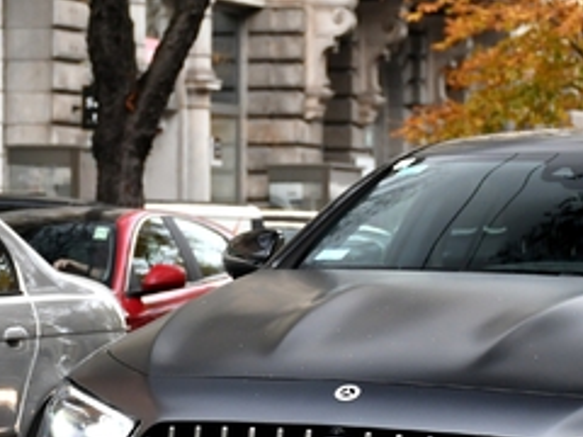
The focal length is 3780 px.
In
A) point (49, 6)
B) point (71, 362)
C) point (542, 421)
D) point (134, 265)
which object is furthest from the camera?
point (49, 6)

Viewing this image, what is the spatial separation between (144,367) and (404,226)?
1.52 metres

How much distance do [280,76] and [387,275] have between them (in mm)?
47491

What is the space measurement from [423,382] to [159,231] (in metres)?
14.0

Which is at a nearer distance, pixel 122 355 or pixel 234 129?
pixel 122 355

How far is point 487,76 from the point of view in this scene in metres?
45.5

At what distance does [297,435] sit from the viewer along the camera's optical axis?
338 inches

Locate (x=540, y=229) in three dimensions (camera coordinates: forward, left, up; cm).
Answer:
(1019, -67, -3)

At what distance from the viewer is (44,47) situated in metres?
45.8

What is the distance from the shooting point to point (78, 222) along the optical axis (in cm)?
2202

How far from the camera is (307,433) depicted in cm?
857

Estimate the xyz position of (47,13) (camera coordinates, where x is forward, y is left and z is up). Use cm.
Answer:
(4576, 295, 248)

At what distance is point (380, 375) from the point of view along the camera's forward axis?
868 centimetres

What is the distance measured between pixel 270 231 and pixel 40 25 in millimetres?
34934

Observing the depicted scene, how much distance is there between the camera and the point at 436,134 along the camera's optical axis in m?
48.1

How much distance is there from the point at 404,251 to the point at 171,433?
164 centimetres

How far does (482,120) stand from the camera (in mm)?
46142

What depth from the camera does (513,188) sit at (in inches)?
414

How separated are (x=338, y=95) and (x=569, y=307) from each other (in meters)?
51.3

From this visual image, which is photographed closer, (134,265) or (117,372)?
(117,372)

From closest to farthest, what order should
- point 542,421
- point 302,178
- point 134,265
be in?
point 542,421 < point 134,265 < point 302,178

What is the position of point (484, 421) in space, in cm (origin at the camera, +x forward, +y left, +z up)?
(844, -43, -45)
